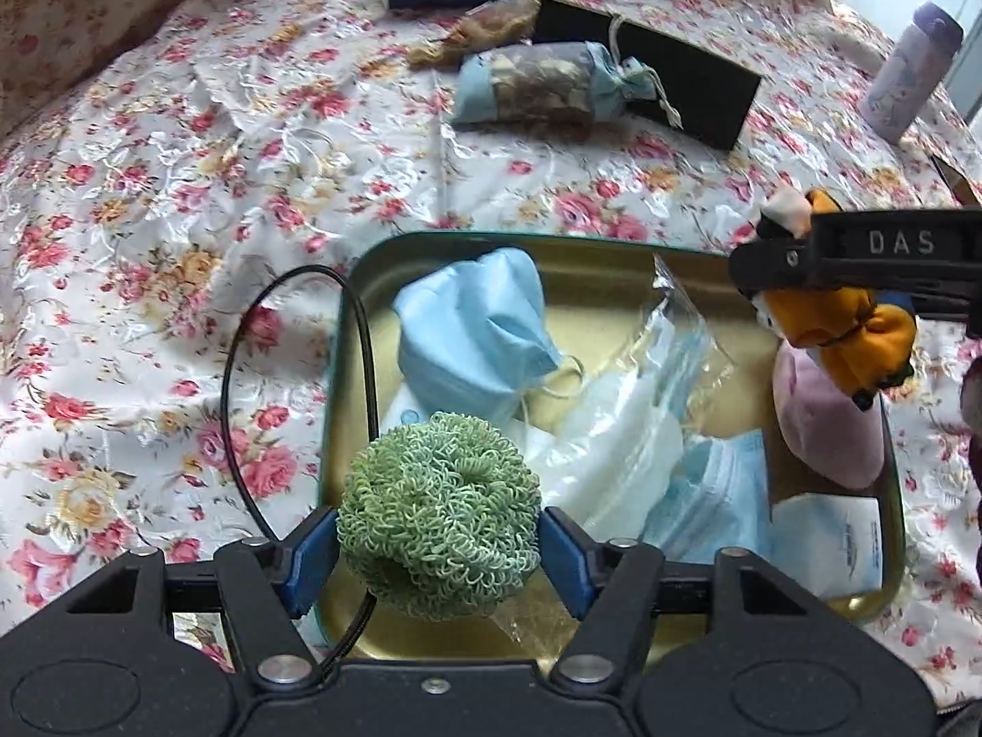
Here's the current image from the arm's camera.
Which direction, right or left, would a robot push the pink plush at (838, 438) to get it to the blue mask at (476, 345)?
left
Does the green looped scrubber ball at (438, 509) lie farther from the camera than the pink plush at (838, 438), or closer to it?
closer
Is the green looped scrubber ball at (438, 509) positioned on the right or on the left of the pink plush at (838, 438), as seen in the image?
left
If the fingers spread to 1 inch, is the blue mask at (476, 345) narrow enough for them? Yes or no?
No.
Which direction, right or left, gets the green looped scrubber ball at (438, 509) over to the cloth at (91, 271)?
left
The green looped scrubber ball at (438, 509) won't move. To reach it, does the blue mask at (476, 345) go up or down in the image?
down
